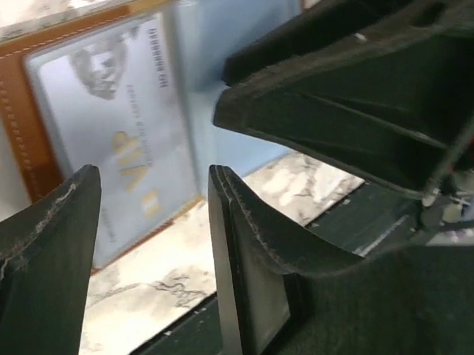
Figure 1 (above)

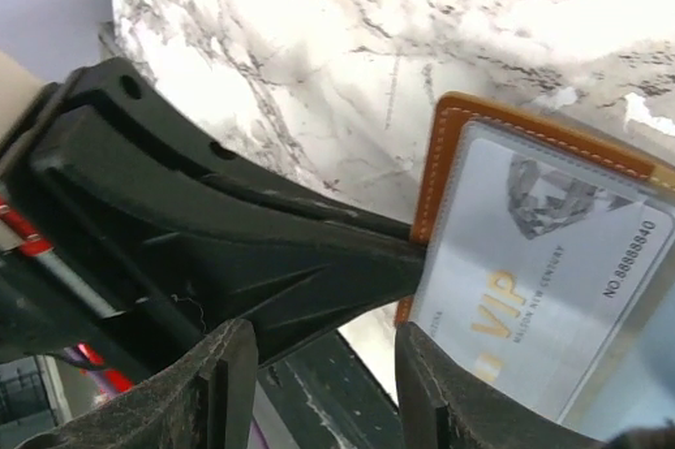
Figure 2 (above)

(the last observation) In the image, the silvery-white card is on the right.
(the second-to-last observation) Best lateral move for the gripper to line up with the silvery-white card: left.
